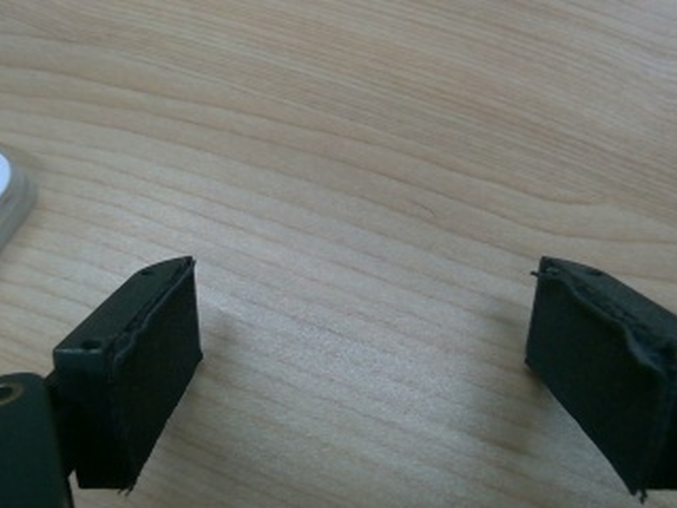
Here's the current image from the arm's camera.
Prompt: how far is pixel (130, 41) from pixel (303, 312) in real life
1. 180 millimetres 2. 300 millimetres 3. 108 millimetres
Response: 3.

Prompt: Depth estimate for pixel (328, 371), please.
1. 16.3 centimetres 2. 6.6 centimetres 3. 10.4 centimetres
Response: 3.

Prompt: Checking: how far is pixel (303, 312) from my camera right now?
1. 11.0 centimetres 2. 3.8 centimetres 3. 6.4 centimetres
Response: 1.

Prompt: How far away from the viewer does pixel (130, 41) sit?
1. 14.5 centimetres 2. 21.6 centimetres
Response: 1.

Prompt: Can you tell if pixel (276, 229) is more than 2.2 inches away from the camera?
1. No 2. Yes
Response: 2.

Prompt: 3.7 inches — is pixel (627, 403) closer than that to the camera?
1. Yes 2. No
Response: 1.

